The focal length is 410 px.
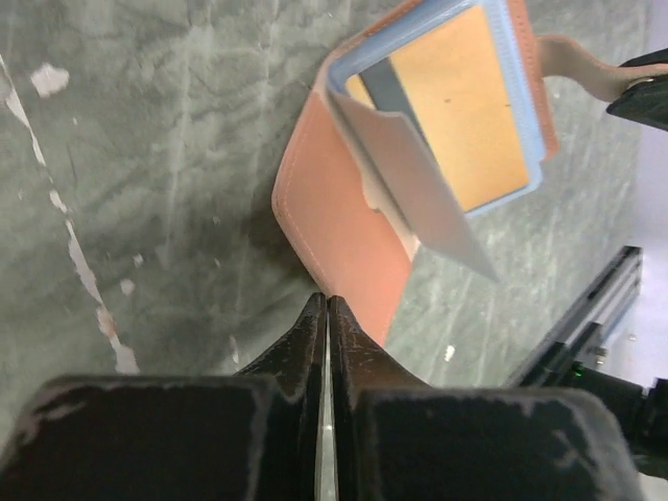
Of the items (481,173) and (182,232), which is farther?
(481,173)

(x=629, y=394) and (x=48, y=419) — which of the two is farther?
(x=629, y=394)

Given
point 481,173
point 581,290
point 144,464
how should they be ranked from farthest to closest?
point 581,290, point 481,173, point 144,464

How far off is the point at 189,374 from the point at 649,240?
656mm

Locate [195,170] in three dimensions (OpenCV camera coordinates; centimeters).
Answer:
(-4.5, -2.7, 13.5)

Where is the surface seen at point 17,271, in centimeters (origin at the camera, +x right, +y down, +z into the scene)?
(-8.4, 0.5, 10.7)

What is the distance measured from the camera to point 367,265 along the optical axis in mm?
178

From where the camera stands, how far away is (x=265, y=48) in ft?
0.476

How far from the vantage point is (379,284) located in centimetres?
18.5

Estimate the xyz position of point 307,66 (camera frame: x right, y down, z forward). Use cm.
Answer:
(-1.0, -7.2, 15.8)

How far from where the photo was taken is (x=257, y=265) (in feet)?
0.515

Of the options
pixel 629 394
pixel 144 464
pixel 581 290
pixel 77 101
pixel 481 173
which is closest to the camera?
pixel 144 464

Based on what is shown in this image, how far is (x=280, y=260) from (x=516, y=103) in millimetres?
114

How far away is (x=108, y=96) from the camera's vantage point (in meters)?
0.115

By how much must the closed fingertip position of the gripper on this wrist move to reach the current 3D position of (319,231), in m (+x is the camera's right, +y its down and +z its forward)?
(-0.006, -0.027, 0.004)

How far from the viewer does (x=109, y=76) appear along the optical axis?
0.375ft

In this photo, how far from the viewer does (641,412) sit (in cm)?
35.5

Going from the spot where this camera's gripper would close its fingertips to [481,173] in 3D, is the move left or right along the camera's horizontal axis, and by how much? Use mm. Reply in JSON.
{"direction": "right", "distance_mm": 66}

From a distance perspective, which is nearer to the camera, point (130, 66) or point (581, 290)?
point (130, 66)

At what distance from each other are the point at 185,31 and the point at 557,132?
0.996ft

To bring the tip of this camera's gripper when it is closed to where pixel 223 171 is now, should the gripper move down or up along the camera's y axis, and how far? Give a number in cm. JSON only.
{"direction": "up", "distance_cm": 4.7}

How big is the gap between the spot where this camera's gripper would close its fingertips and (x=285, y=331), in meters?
0.033

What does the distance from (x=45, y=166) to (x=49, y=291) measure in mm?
34

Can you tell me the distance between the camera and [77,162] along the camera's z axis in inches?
4.44

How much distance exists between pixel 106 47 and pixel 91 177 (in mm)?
37

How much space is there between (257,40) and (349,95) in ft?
0.127

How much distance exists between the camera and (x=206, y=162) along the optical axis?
0.137 m
